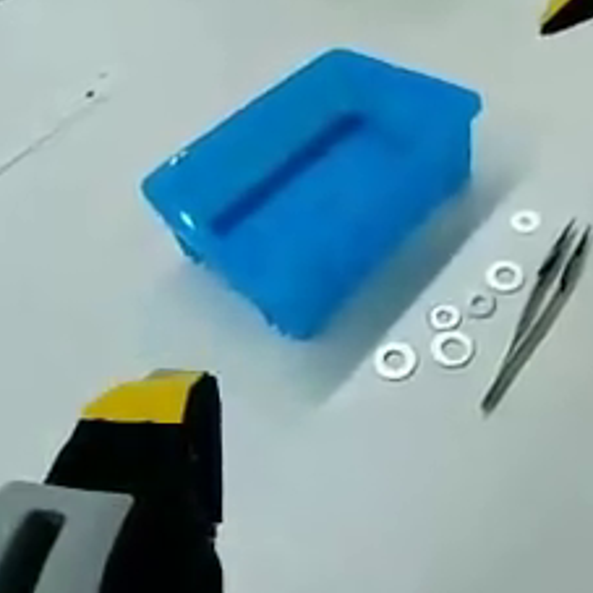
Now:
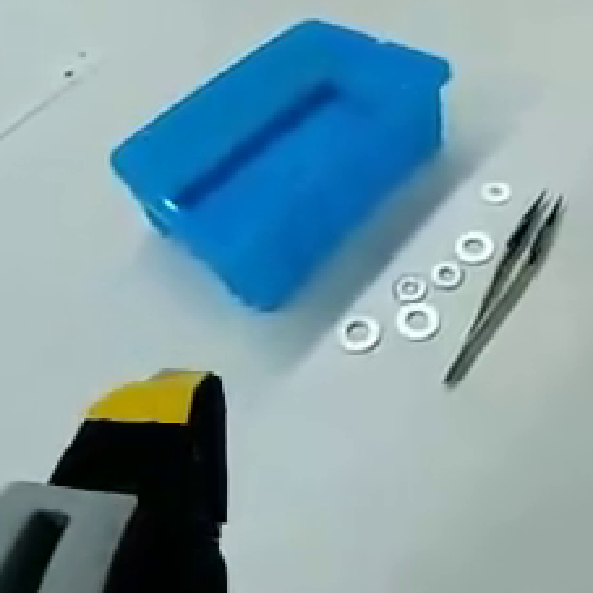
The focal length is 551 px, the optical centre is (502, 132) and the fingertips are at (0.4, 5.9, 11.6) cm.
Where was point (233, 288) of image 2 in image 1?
[269, 317]
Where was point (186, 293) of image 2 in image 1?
[218, 321]
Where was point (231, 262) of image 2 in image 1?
[265, 291]
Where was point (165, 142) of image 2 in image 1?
[197, 170]
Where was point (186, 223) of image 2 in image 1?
[219, 251]
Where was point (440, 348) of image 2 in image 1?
[475, 375]
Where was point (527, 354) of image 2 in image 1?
[558, 381]
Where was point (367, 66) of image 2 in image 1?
[397, 97]
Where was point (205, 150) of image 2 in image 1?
[236, 178]
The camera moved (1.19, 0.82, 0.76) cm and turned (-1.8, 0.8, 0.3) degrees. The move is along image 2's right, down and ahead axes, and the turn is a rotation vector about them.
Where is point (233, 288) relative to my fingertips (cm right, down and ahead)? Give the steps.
In image 1: (269, 317)
Lens distortion: too large to triangulate
Depth by eye ~ 21.9 cm
Right of the camera ~ -12.1 cm
Down from the camera ~ 7.0 cm
Offset = (right, down, depth) - fingertips = (-12.1, 7.0, 21.9) - (0.4, 5.9, 11.6) = (-12.5, 1.1, 10.3) cm
Between the fingers? no
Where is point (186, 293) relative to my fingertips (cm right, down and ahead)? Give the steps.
In image 1: (218, 321)
Lens distortion: too large to triangulate
Depth by eye ~ 23.8 cm
Right of the camera ~ -16.0 cm
Down from the camera ~ 8.2 cm
Offset = (right, down, depth) - fingertips = (-16.0, 8.2, 23.8) - (0.4, 5.9, 11.6) = (-16.4, 2.3, 12.2) cm
Between the fingers? no
